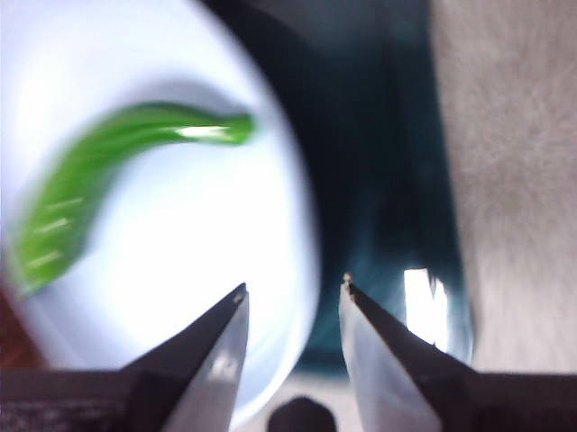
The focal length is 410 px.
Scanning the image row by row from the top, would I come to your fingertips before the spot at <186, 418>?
Yes.

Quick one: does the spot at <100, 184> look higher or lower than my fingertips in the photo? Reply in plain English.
In the photo, the spot at <100, 184> appears higher than the fingertips.

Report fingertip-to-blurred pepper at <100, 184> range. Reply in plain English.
Close to 115 mm.

